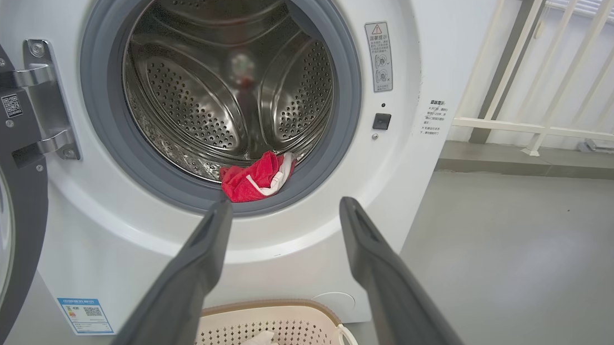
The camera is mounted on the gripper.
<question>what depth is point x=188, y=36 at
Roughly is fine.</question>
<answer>Estimated at 60cm.</answer>
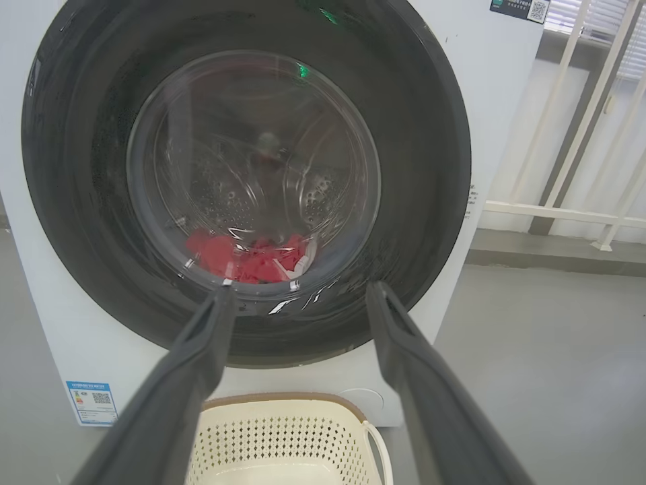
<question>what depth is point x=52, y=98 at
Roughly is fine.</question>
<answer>Estimated at 31cm.</answer>
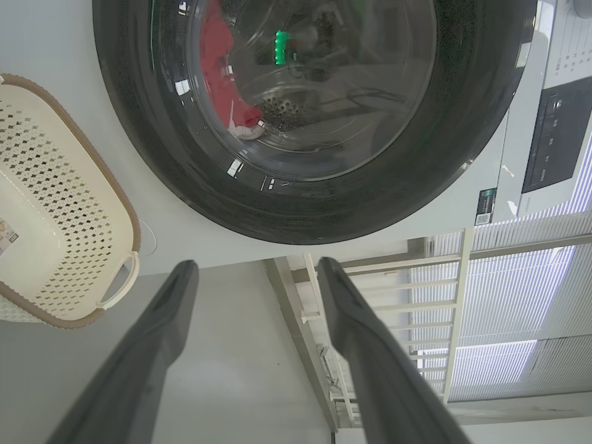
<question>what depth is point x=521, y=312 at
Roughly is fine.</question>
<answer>Estimated at 201cm.</answer>
